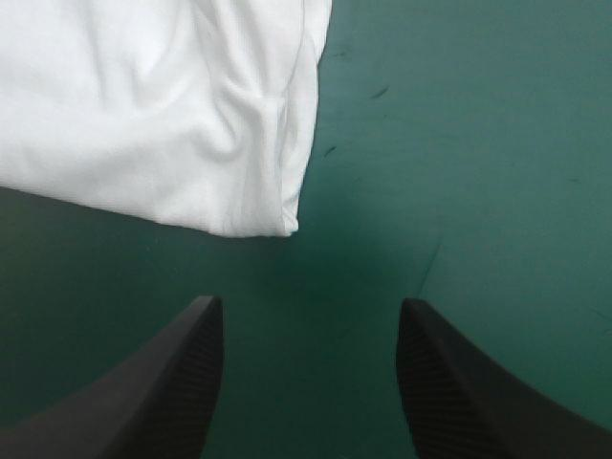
> Right or left: which way to slide the gripper toward the fabric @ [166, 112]?
left
> Would the fabric remain out ahead of the end effector after it moves 2 in forward?
yes
